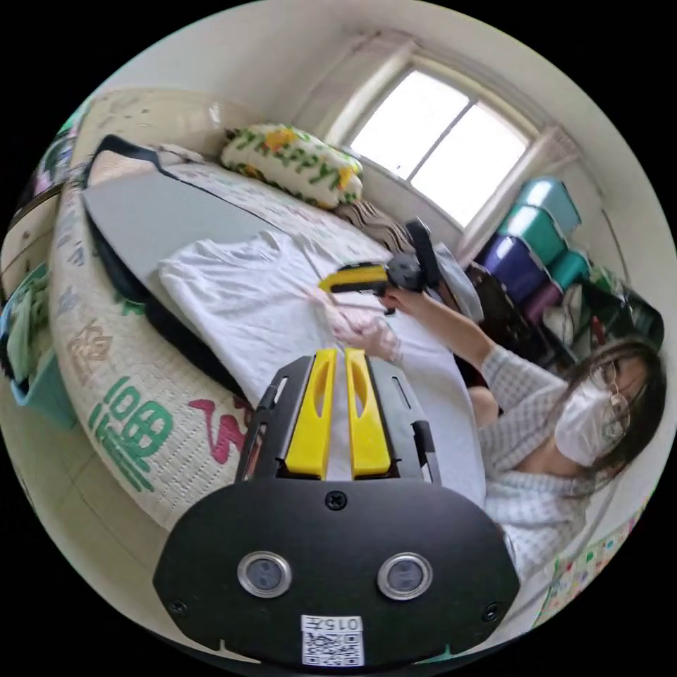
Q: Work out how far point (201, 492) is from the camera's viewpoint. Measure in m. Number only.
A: 0.132
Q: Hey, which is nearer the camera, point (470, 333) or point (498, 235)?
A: point (470, 333)
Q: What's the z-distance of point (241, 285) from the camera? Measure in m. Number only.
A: 0.322
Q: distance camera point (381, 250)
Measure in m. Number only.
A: 1.289
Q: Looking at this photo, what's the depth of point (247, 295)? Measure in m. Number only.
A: 0.315
